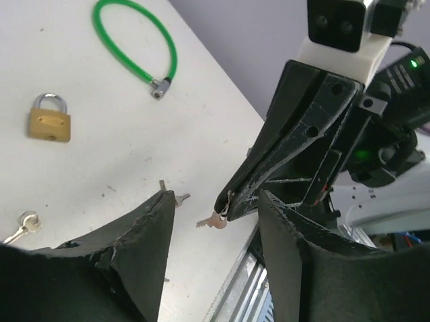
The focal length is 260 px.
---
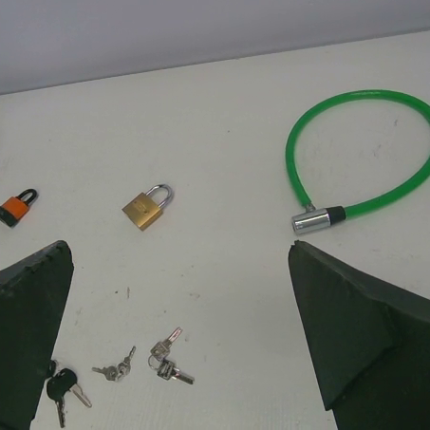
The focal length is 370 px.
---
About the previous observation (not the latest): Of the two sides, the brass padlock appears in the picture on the left.
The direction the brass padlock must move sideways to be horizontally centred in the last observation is right.
